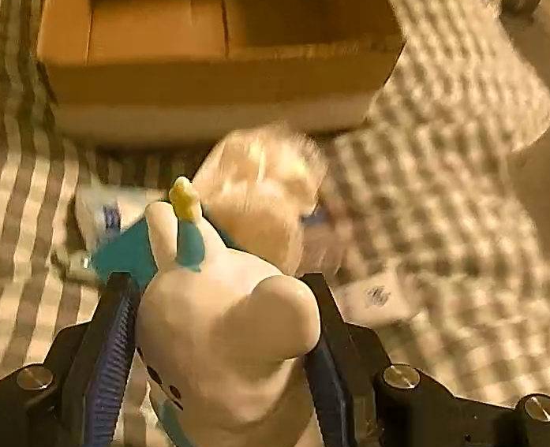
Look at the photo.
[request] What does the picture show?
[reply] A gripper holds a white plush toy over a checkered cloth, with some small items and an open cardboard box beyond it.
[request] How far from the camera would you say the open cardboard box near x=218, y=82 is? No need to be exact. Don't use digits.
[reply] twenty-six centimetres
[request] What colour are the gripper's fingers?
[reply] The gripper's fingers are black.
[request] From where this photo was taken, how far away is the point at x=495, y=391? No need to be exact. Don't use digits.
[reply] nineteen centimetres
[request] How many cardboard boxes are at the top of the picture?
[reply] Just one.
